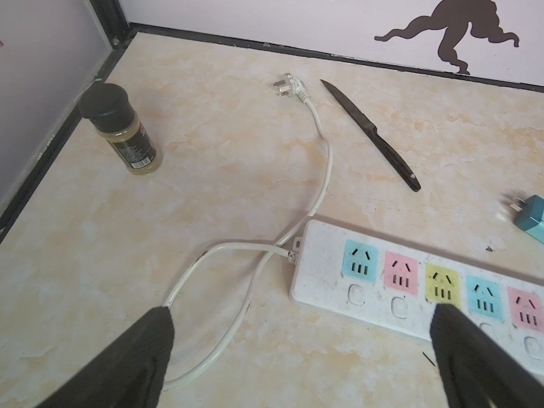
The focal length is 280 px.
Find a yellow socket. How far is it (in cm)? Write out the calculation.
Position in the image: (442, 286)
Endpoints: (425, 285), (459, 285)
Span in the image = 459 − 425 = 34 px
Real span ≈ 3.5 cm
Distance from the camera = focal length × real span / span in the image = 280 × 3.5 / 34 = 28.8 cm
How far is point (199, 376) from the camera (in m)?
0.249
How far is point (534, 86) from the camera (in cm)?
54.6
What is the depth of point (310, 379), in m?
0.256
